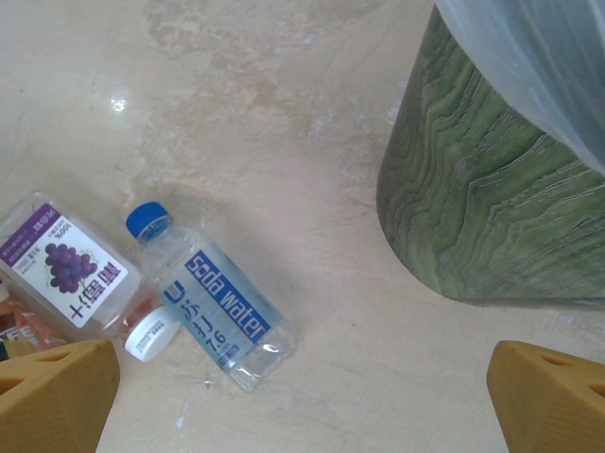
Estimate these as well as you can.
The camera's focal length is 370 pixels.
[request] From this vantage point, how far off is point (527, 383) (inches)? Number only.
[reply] 3.1
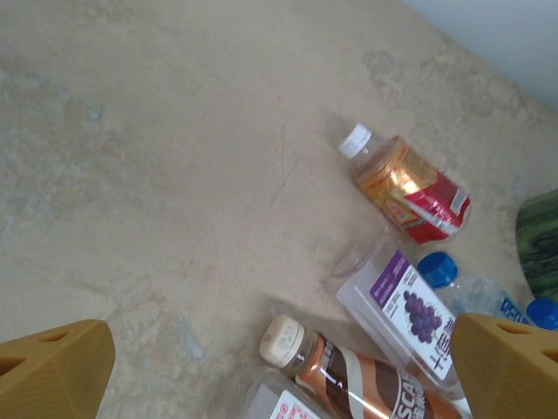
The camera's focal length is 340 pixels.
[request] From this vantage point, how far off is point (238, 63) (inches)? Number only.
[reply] 12.3
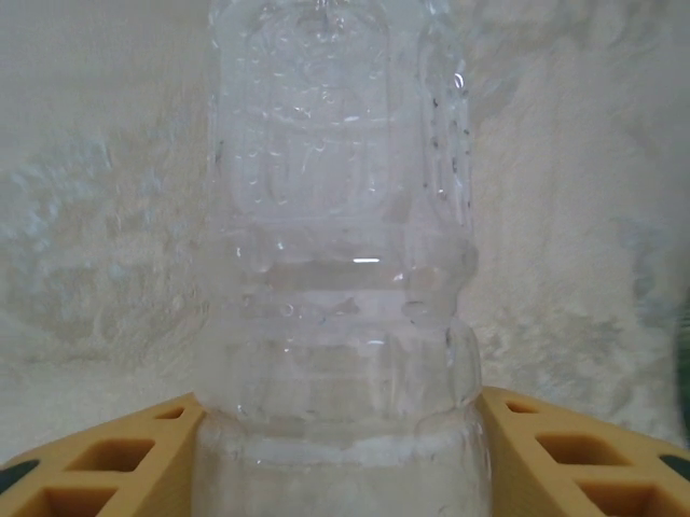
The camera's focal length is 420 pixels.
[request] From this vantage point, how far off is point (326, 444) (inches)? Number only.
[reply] 2.6
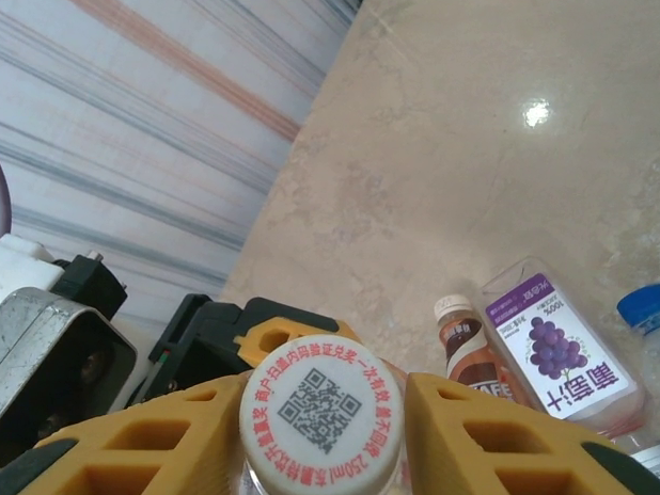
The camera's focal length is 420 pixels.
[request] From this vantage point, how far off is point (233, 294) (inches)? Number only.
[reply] 26.4
